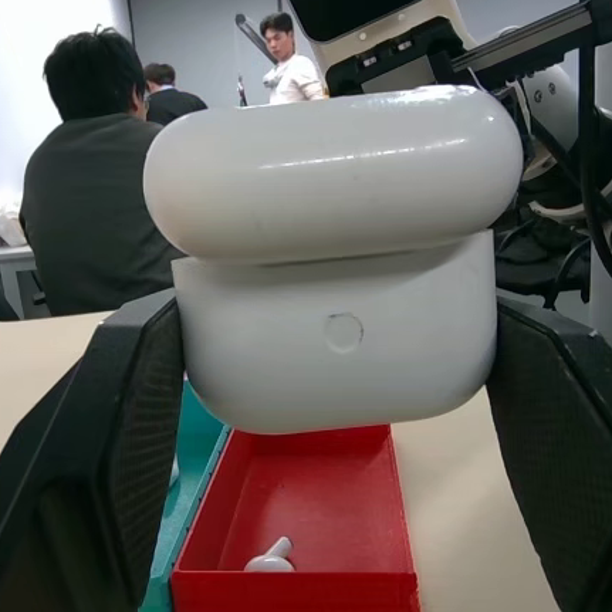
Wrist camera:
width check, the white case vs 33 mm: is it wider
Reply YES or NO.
YES
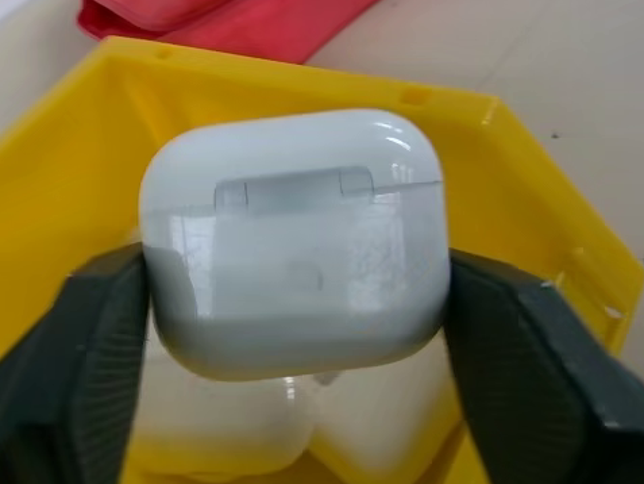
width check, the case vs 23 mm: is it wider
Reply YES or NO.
YES
